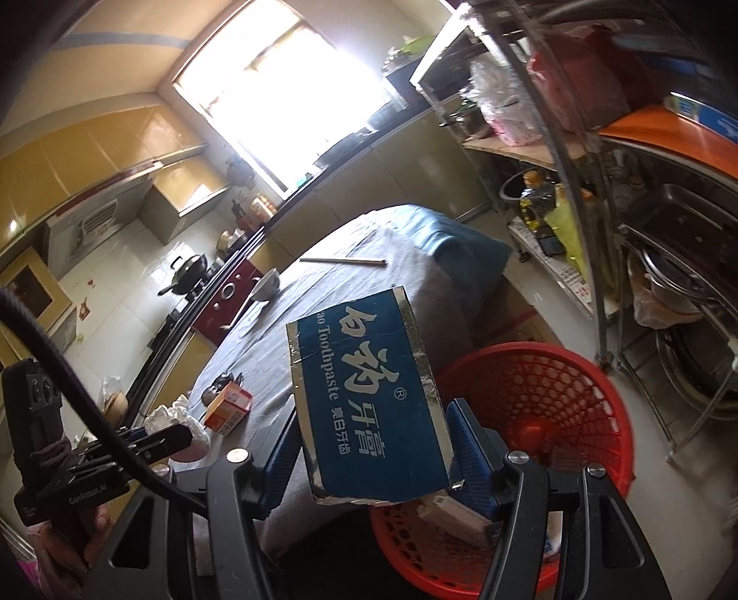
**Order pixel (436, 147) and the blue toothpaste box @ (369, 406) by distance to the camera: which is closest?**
blue toothpaste box @ (369, 406)

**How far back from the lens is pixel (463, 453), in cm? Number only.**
9.0

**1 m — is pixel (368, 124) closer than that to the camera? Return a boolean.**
false

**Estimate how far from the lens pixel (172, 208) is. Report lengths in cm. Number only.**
137.7

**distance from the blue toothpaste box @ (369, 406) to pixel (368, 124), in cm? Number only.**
198.9

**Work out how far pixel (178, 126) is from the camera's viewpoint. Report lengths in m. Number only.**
1.466

